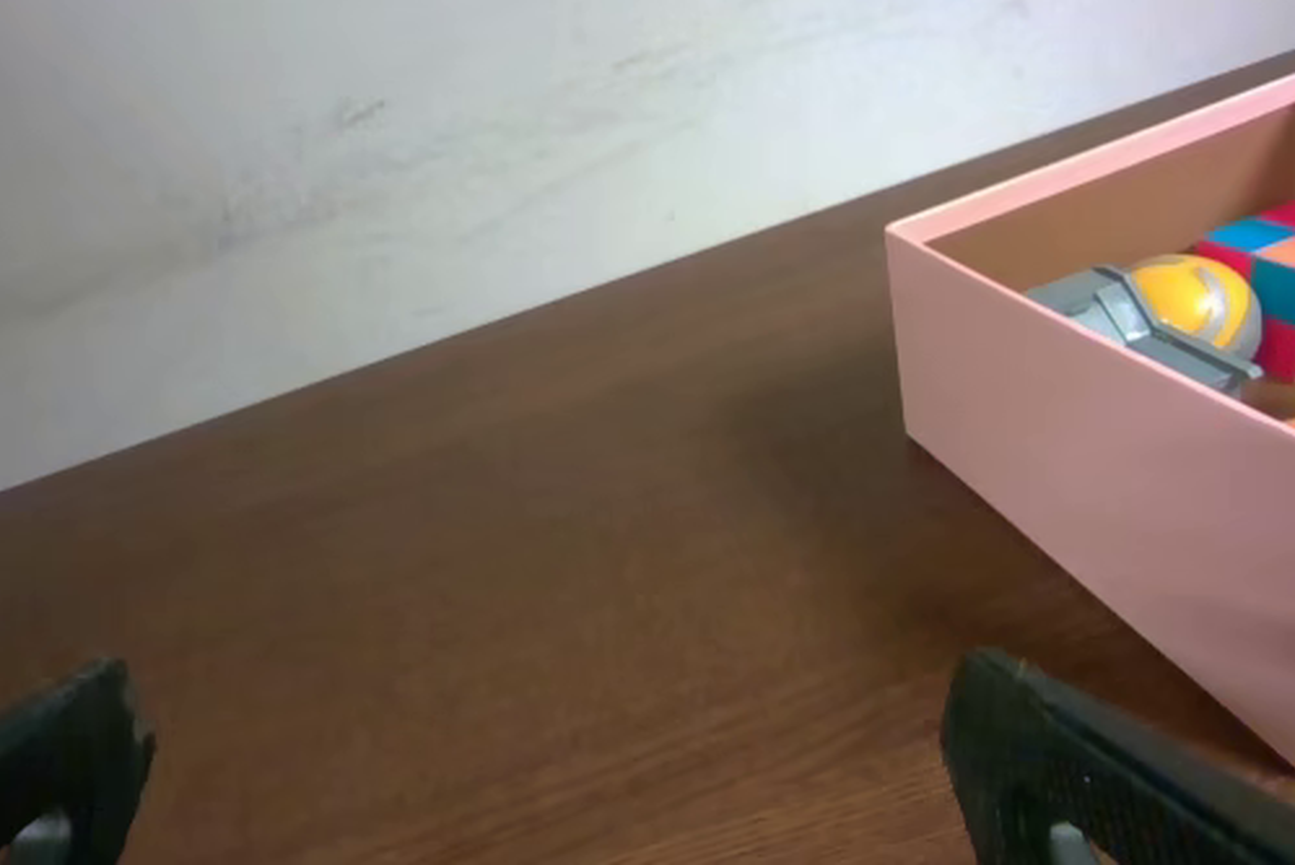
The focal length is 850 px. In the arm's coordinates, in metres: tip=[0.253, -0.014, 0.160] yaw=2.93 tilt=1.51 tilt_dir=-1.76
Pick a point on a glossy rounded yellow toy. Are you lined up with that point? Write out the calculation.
Glossy rounded yellow toy: pixel (1200, 294)
Going straight down, the gripper lands: below the picture
Offset right in the picture ≈ 0.221 m
Offset up in the picture ≈ 0.228 m
Picture right, in the arm's axes = (cos(yaw), sin(yaw)) = (cos(2.93), sin(2.93)) = (-0.978, 0.210)
Picture up, in the arm's axes = (-sin(yaw), cos(yaw)) = (-0.210, -0.978)
Move = offset right × picture right + offset up × picture up = 0.221 × (-0.978, 0.210) + 0.228 × (-0.210, -0.978) = (-0.264, -0.177) m
New position = tip + move = (0.253, -0.014) + (-0.264, -0.177) = (-0.011, -0.191) m
Distance to move = √((-0.264)² + (-0.177)²) = 0.318 m
Lined up (within 0.02 m)? 0.318 ≥ 0.02, so no
